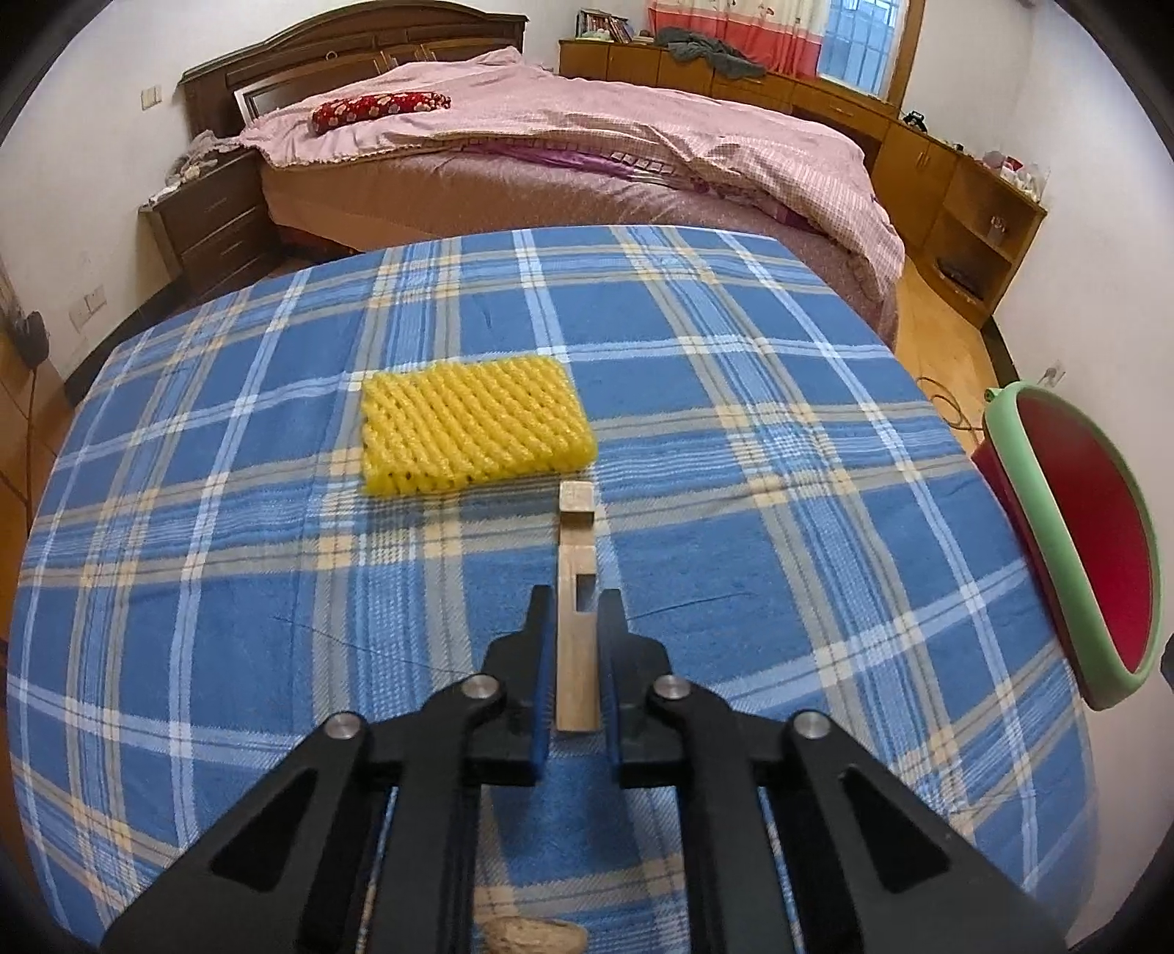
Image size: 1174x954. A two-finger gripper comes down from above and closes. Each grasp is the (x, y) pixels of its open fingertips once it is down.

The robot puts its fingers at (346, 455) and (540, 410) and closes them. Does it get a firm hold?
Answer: No

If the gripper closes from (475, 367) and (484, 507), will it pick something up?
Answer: Yes

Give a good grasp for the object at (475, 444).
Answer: [[464, 360], [481, 520]]

